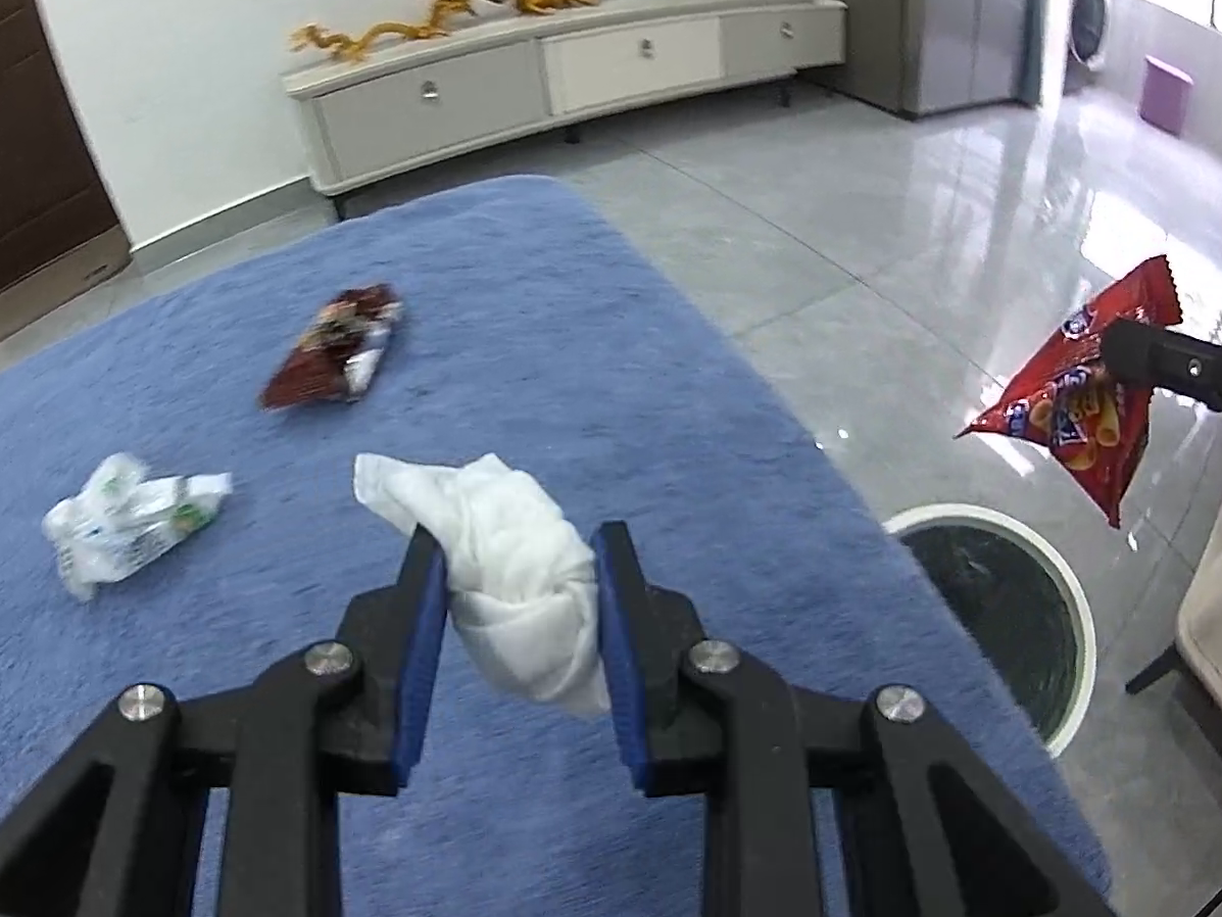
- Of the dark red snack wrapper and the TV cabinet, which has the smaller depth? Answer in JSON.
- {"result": "dark red snack wrapper"}
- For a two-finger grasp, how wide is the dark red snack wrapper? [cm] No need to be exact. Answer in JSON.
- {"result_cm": 4}
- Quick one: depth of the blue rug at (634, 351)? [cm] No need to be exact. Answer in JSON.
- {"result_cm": 32}
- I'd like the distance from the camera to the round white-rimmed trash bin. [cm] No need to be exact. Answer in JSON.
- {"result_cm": 41}
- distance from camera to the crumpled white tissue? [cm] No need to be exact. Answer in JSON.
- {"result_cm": 10}
